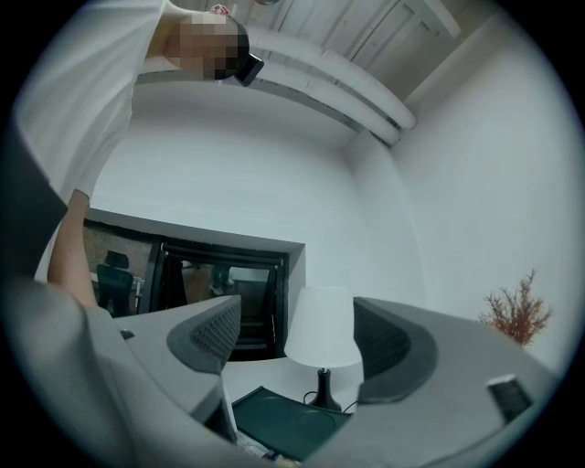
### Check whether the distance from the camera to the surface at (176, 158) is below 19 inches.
No.

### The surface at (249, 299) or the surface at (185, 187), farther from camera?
The surface at (249, 299) sits farther back.

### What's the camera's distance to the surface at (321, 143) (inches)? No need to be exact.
Estimated at 52 inches.

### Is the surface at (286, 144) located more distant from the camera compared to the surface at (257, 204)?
Yes.

